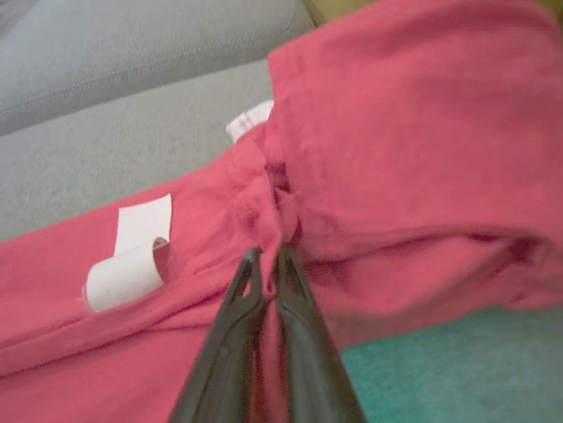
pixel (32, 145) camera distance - 0.255 metres
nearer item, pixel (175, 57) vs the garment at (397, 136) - the garment at (397, 136)
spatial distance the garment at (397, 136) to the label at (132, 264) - 0.127 metres
